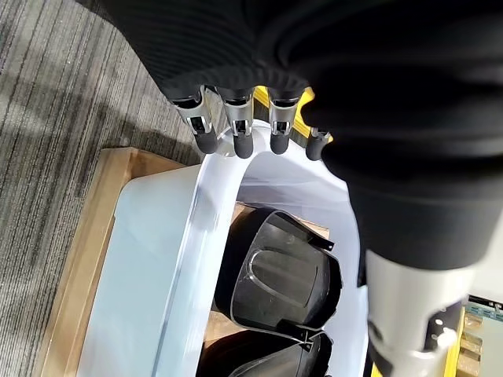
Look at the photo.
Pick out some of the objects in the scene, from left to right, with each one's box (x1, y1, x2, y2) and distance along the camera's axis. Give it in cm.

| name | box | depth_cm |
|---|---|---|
| wooden frame | [32, 148, 183, 377] | 40.8 |
| white plastic bin | [78, 120, 367, 377] | 22.8 |
| black plastic part | [194, 127, 218, 154] | 14.9 |
| black plastic part | [233, 134, 253, 159] | 15.5 |
| black plastic part | [270, 134, 289, 155] | 15.9 |
| black plastic part | [306, 133, 329, 161] | 15.4 |

